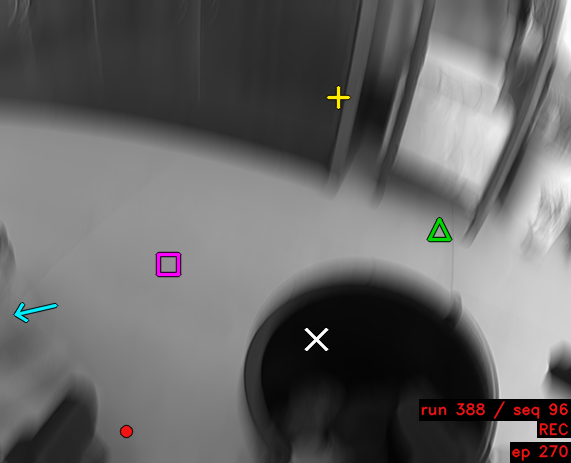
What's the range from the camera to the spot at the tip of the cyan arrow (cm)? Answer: The distance from the camera to the spot at the tip of the cyan arrow is 7.8 centimetres.
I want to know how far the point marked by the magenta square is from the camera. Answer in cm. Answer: The picture puts the point marked by the magenta square at a depth of 65.7 centimetres.
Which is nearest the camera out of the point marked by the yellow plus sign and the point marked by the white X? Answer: Between the point marked by the yellow plus sign and the point marked by the white X, the one closer to the camera is the point marked by the white X.
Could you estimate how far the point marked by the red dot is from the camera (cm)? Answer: In this image, the depth of the point marked by the red dot is roughly 40.7 centimetres.
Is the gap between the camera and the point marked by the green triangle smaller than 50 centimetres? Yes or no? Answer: No.
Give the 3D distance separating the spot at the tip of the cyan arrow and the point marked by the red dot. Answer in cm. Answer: As the crow flies, the spot at the tip of the cyan arrow to the point marked by the red dot is 44.0 centimetres.
